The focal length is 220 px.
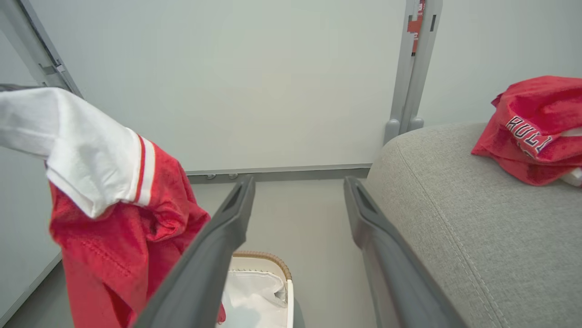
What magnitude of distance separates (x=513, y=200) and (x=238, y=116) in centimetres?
67.9

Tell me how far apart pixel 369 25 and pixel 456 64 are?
264 mm

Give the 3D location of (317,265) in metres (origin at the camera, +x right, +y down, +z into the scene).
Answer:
(0.067, 0.229, 0.602)

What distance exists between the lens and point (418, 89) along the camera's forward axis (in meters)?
0.641

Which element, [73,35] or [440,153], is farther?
[73,35]

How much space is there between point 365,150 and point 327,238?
13.05 inches

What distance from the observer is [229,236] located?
0.082m

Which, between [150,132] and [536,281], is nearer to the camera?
[536,281]

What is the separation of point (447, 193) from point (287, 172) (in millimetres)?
693

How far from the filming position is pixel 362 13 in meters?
0.539

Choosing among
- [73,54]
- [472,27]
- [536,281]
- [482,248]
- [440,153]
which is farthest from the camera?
[73,54]

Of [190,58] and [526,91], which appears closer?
[526,91]

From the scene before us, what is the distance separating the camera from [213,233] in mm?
79

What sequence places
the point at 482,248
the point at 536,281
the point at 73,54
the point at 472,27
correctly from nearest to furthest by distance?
1. the point at 536,281
2. the point at 482,248
3. the point at 472,27
4. the point at 73,54

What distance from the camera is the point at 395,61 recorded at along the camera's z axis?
0.601 m

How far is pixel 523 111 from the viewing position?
0.820ft

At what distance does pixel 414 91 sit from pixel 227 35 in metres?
0.546

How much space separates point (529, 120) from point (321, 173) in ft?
2.236

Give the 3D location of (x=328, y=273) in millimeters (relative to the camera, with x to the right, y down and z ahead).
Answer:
(95, 240, 581)

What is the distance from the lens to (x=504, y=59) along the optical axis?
0.570 metres

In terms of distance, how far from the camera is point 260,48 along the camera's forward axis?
0.600 metres

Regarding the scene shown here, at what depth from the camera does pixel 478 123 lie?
0.390 m

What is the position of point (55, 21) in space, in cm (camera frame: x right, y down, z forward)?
(-66.0, -44.2, 56.7)
